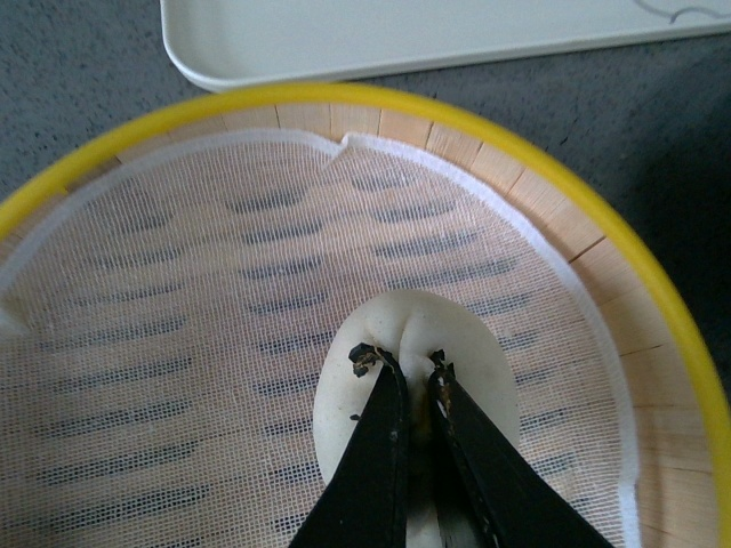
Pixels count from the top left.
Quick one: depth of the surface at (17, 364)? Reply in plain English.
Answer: The camera's distance to the surface at (17, 364) comes out to 13.8 cm.
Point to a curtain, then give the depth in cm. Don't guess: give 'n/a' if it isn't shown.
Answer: n/a
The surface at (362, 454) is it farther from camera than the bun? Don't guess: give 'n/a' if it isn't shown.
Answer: Nope.
